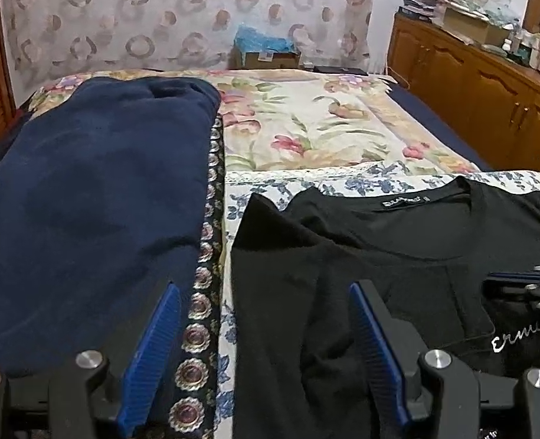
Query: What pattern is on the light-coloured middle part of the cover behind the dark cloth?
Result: It has a floral pattern with pinkish flowers and green leaves on a cream background.
Query: Does the spot at pixel column 7, row 282 or the spot at pixel column 504, row 95 sit farther from the camera?
Result: the spot at pixel column 504, row 95
Query: Relative to the spot at pixel column 34, row 368, how far back does the spot at pixel column 333, row 236 sit? Measure in centimetres. Roughly is fine.
Result: 19 centimeters
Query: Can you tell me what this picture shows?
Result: A gripper is held over dark fabric items, one navy and one charcoal or black, on a patterned bed cover, with wooden furniture in the background.
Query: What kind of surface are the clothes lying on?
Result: They are lying on what looks like a bed with a patterned cover.
Query: the depth at the folded navy garment at column 81, row 215? Measure in centimetres. Roughly is fine.
Result: 19 centimeters
Query: Check which of the black T-shirt at column 388, row 275 and the bed at column 329, row 121 is farther from the camera.
Result: the bed
